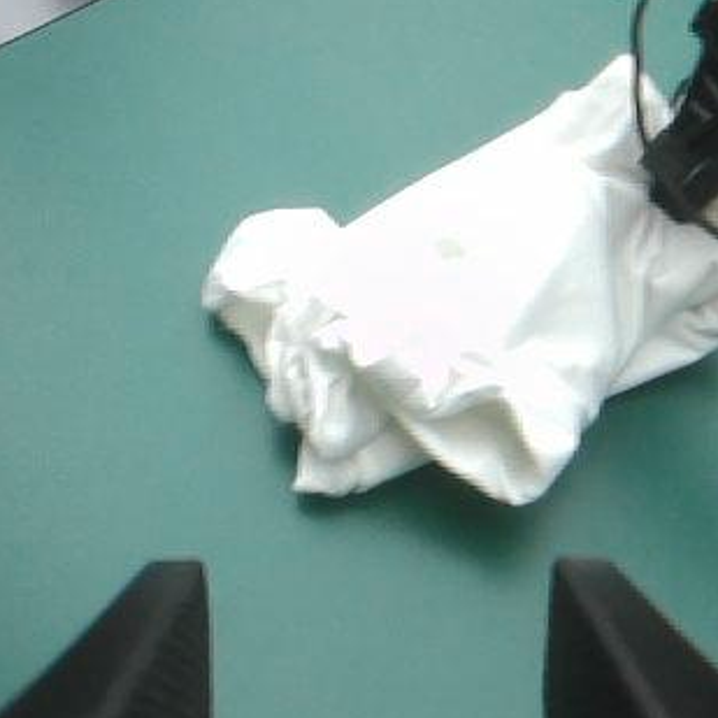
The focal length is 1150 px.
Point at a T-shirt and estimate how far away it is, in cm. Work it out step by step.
Position in the image: (479, 303)
Endpoints: (274, 417), (672, 221)
Size in pixels = √((672 − 274)² + (417 − 221)²) = 444 px
Physical size ≈ 20.3 cm
Depth = focal length × physical size ÷ size in pixels = 1150 × 20.3 ÷ 444 = 52.6 cm
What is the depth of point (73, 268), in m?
0.585
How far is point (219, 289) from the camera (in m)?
0.562
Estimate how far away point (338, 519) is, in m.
0.521
